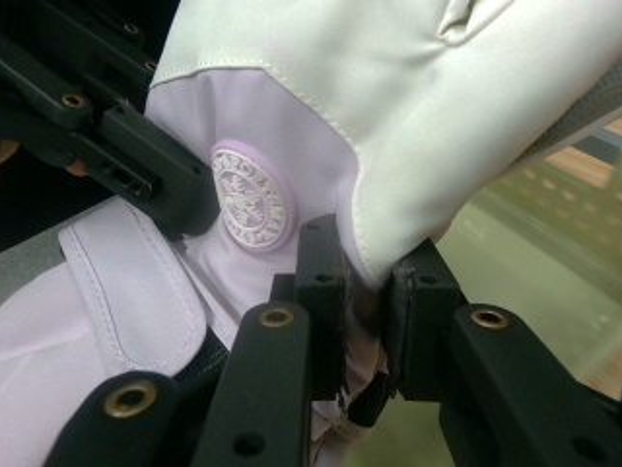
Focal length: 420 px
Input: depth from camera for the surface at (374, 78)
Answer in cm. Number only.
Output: 8.1
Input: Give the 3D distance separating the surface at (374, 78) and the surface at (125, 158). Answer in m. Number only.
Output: 0.068
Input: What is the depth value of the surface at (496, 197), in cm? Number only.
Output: 32.5
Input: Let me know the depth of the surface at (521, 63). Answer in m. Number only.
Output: 0.067
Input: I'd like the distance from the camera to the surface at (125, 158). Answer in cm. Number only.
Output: 11.1
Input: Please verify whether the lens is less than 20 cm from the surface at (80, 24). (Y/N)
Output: Y
